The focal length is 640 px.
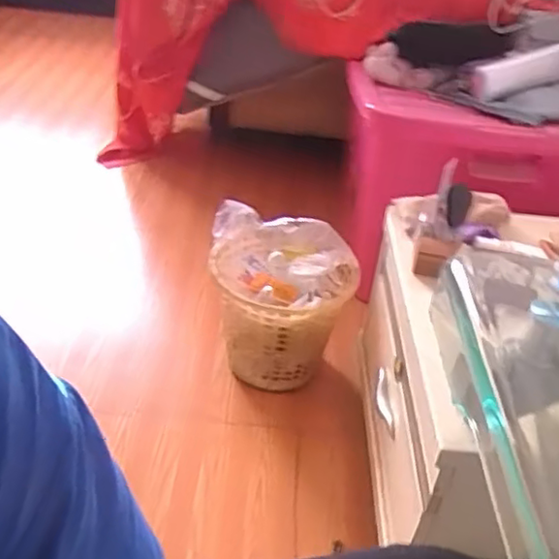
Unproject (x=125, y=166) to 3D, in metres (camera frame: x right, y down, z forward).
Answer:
(-0.441, -0.324, 1.832)

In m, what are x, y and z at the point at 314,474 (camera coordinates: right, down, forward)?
(0.056, 0.312, 1.021)

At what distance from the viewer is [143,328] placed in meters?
1.593

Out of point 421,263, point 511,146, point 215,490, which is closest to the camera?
point 421,263

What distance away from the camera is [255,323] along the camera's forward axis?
106.5 cm

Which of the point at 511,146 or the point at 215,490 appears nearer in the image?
the point at 215,490

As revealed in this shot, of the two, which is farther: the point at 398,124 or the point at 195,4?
the point at 195,4

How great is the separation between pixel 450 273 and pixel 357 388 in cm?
63.2

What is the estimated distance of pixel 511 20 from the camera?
121.6 centimetres

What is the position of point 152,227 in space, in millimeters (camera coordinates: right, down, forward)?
(-341, -140, 1718)

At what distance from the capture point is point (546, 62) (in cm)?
121.9

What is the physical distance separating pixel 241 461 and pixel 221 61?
990 millimetres

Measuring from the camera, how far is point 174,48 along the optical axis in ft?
5.350

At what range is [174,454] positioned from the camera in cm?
108.4

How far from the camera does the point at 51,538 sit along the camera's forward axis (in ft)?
0.883

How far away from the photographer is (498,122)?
46.59 inches

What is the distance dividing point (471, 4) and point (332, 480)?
1007mm

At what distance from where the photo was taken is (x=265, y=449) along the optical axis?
3.505 feet

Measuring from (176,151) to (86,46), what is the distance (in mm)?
1086

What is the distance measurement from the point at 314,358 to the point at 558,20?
84.9cm

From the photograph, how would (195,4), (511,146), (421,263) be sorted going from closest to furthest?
(421,263)
(511,146)
(195,4)

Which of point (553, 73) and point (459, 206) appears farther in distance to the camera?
point (553, 73)

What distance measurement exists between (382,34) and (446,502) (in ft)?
3.253
